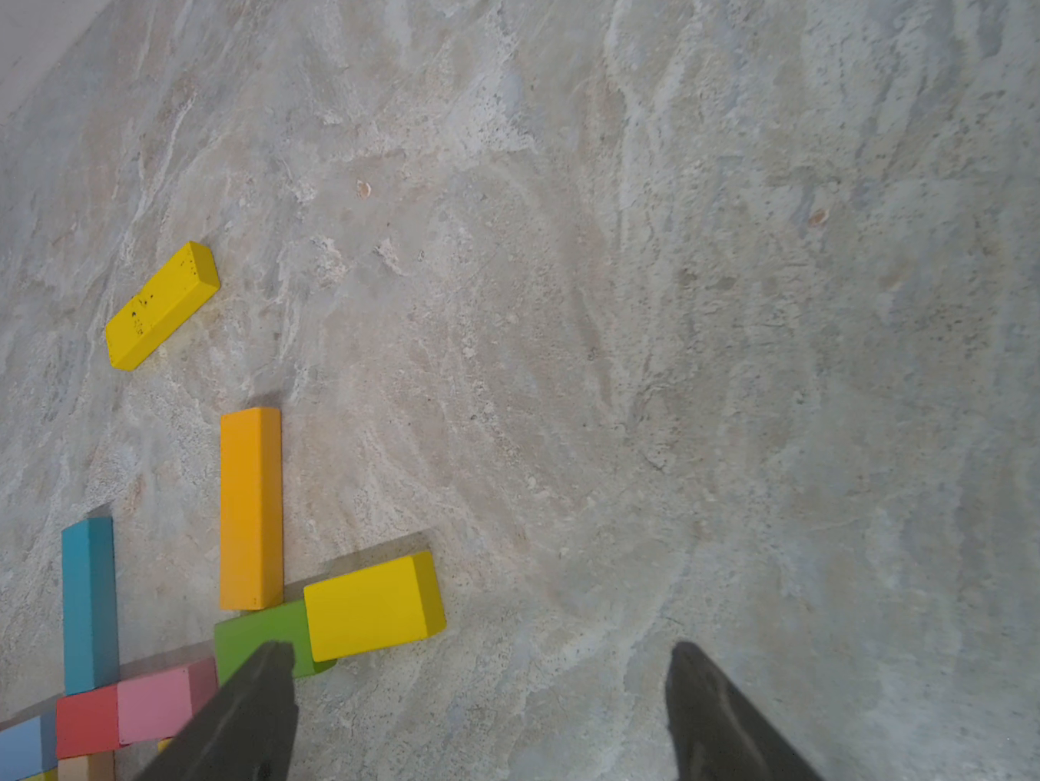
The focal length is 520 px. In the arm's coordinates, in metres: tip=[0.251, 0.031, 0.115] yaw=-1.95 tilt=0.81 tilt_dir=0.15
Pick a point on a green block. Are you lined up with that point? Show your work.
Green block: pixel (278, 624)
Going straight down, the gripper lands at: (613, 578)
Error right in the picture: about -0.150 m
Error up in the picture: about -0.027 m
Picture right, in the arm's axes = (cos(yaw), sin(yaw)) = (cos(-1.95), sin(-1.95)) = (-0.370, -0.929)
Picture up, in the arm's axes = (-sin(yaw), cos(yaw)) = (0.929, -0.370)
Move = error right * picture right + error up * picture up = -0.150 * (-0.370, -0.929) + (-0.027) * (0.929, -0.370) = (0.030, 0.149) m
Goal = tip + move = (0.251, 0.031) + (0.030, 0.149) = (0.281, 0.180) m
Distance to move = sqrt(0.030^2 + 0.149^2) = 0.152 m
Lined up (within 0.02 m)? 0.152 >= 0.02, so no
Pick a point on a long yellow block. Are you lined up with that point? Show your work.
Long yellow block: pixel (247, 429)
Going straight down, the gripper lands at: (613, 578)
Error right in the picture: about -0.178 m
Error up in the picture: about 0.056 m
Picture right, in the arm's axes = (cos(yaw), sin(yaw)) = (cos(-1.95), sin(-1.95)) = (-0.370, -0.929)
Picture up, in the arm's axes = (-sin(yaw), cos(yaw)) = (0.929, -0.370)
Move = error right * picture right + error up * picture up = -0.178 * (-0.370, -0.929) + 0.056 * (0.929, -0.370) = (0.118, 0.145) m
Goal = tip + move = (0.251, 0.031) + (0.118, 0.145) = (0.369, 0.176) m
Distance to move = sqrt(0.118^2 + 0.145^2) = 0.187 m
Lined up (within 0.02 m)? 0.187 >= 0.02, so no
